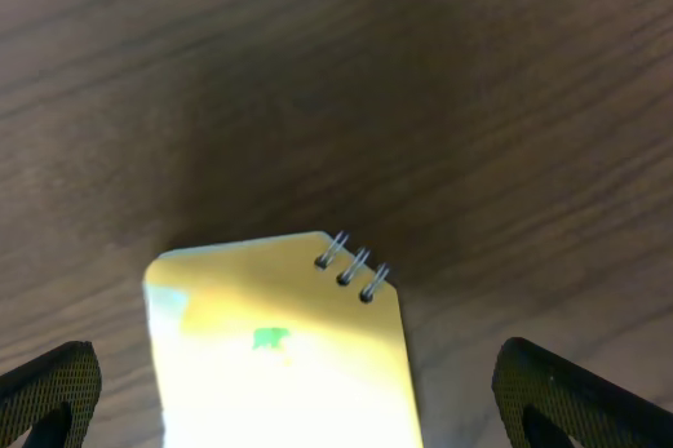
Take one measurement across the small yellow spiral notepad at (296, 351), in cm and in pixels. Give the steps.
Actual size ≈ 8.0 cm
Opposite edges: (155, 369), (403, 338)
Size in the image = √((403 - 155)² + (369 - 338)²) = 250 px
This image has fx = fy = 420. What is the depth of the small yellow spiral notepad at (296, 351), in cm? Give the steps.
Depth = focal length × actual size / size in the image = 420 × 8.0 / 250 = 13.4 cm
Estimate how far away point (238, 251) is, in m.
0.136
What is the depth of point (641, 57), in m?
0.137
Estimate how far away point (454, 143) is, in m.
0.143
